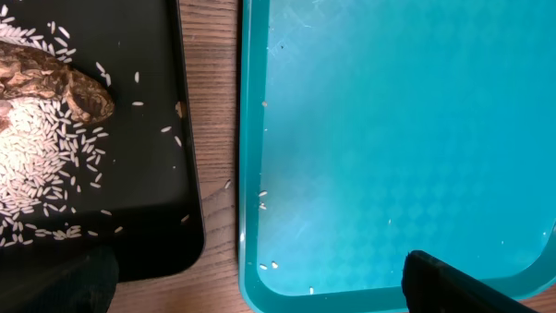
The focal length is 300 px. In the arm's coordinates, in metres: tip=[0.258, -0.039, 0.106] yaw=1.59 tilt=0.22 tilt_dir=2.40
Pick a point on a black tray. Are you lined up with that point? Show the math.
Black tray: at (122, 21)
Going straight down, the gripper lands at: (234, 156)
Error right in the image: about -0.061 m
Error up in the image: about 0.082 m
Image right, in the arm's axes = (cos(yaw), sin(yaw)) = (cos(1.59), sin(1.59)) = (-0.019, 1.000)
Image up, in the arm's axes = (-sin(yaw), cos(yaw)) = (-1.000, -0.019)
Move = error right * image right + error up * image up = -0.061 * (-0.019, 1.000) + 0.082 * (-1.000, -0.019) = (-0.081, -0.063) m
New position = tip + move = (0.258, -0.039) + (-0.081, -0.063) = (0.177, -0.102) m
Distance to move = sqrt((-0.081)^2 + (-0.063)^2) = 0.103 m
Lined up (within 0.02 m)? 0.103 >= 0.02, so no
